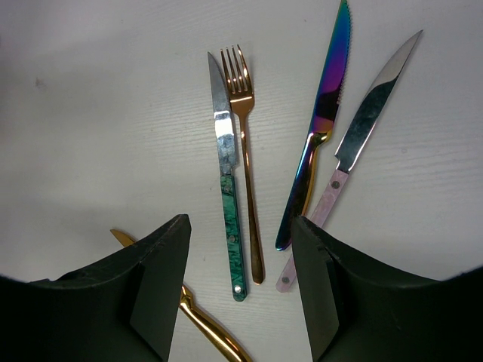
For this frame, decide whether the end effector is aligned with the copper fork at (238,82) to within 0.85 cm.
nope
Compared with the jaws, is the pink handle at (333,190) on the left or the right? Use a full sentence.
In the photo, the pink handle at (333,190) is found to the right of the gripper.
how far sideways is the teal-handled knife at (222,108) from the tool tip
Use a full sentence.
To be in line with the teal-handled knife at (222,108), the fingertips should slide 1.7 cm to the left.
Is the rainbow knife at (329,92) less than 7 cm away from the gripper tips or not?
nope
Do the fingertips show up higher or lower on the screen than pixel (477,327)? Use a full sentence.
In the image, the fingertips appear higher than pixel (477,327).
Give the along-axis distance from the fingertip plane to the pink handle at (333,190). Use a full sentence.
Only counting the approach direction, the pink handle at (333,190) is forward of the fingertip plane by 7.0 cm.
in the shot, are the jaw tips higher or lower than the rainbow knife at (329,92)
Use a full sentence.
In the shot, the jaw tips appear lower than the rainbow knife at (329,92).
